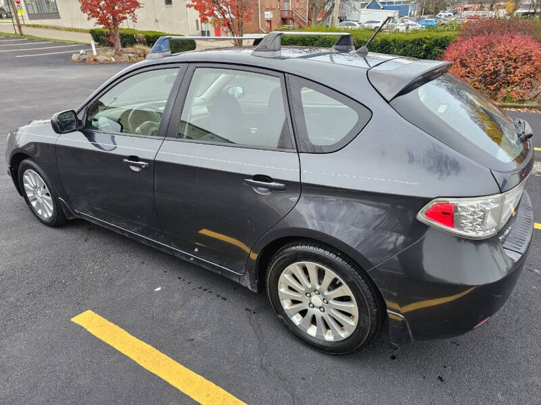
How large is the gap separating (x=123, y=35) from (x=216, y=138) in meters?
23.1

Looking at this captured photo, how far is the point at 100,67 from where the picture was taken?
17.2m

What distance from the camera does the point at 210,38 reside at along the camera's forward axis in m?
2.75

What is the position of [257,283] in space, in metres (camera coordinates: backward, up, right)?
(-2.52, -0.54, -0.09)

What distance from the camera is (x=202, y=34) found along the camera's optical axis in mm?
29750

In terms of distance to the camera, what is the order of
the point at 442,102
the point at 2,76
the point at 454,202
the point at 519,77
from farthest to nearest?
the point at 2,76 > the point at 519,77 > the point at 442,102 > the point at 454,202

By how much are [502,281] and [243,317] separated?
159 centimetres

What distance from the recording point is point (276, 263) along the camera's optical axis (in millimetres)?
2297

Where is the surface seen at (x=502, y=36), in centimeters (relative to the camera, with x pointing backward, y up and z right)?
(-927, 404, 563)

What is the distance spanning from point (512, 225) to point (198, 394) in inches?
75.3

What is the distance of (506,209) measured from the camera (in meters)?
1.82

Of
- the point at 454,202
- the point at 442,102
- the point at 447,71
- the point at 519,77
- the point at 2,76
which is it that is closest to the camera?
the point at 454,202

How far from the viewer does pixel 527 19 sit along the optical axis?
10.9m

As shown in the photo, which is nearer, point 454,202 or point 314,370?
point 454,202

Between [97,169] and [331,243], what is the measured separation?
2046 mm

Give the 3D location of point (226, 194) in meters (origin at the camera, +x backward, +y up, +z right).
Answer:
(-2.35, 0.05, -0.27)

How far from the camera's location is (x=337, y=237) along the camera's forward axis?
77.2 inches

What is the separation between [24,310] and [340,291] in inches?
88.7

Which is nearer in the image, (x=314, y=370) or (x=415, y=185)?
(x=415, y=185)

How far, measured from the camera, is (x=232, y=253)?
2.51 meters

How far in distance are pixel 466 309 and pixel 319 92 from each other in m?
1.33

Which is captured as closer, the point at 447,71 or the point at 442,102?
the point at 442,102

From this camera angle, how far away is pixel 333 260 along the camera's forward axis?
6.66ft
